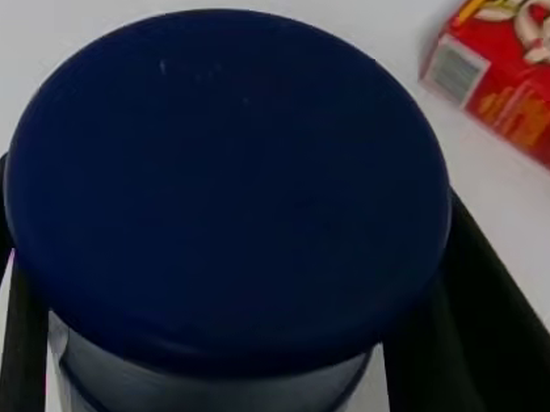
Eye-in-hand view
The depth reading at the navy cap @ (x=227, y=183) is 108 mm.
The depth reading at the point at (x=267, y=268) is 102 mm.
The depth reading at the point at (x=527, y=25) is 314 mm.
